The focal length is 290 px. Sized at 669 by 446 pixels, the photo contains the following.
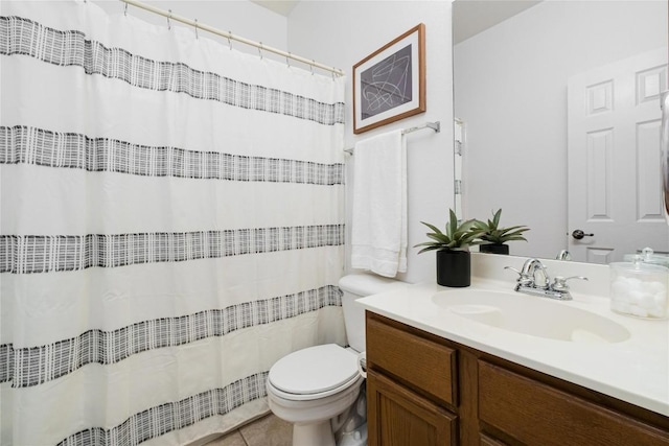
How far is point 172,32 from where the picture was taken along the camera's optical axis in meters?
1.27

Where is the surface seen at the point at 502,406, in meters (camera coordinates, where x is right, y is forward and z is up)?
(0.35, 0.60, -0.39)

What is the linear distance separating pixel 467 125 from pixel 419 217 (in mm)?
431

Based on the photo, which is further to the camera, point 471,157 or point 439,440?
point 471,157

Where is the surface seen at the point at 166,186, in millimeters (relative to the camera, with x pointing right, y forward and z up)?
(-739, 1264, 161)

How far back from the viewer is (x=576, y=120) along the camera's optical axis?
91 cm

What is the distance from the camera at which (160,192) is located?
1260 millimetres

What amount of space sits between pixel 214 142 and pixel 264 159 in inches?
10.0

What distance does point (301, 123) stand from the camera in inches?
63.5

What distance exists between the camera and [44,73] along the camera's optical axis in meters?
1.03

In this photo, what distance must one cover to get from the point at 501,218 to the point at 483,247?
13 centimetres

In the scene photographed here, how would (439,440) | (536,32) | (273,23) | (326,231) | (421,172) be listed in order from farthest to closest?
(273,23) → (326,231) → (421,172) → (536,32) → (439,440)

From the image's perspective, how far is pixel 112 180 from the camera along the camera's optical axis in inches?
45.1

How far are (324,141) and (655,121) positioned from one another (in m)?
1.32

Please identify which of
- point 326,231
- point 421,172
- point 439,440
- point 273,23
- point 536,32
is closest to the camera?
point 439,440

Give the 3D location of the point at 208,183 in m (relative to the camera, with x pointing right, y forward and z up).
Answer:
(-0.60, 1.36, 0.19)

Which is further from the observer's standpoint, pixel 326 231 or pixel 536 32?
pixel 326 231

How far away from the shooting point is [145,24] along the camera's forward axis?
122cm

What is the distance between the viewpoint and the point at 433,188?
1.27 m

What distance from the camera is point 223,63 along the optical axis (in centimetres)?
139

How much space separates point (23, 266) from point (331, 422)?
4.47 feet

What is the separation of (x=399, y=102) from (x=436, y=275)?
82cm

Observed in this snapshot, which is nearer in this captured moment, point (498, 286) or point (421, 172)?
point (498, 286)
